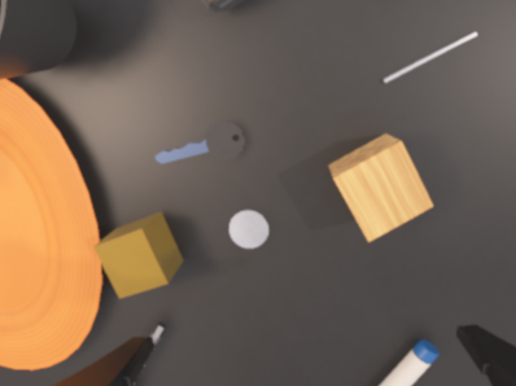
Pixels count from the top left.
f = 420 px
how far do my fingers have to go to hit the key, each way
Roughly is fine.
2in to the left; 2in up; 4in forward
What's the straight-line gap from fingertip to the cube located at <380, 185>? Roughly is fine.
4in
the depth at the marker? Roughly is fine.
10in
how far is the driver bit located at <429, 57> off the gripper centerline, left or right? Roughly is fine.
3in to the right
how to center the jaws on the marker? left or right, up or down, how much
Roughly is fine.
3in to the right; 4in down
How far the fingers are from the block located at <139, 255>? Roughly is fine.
5in
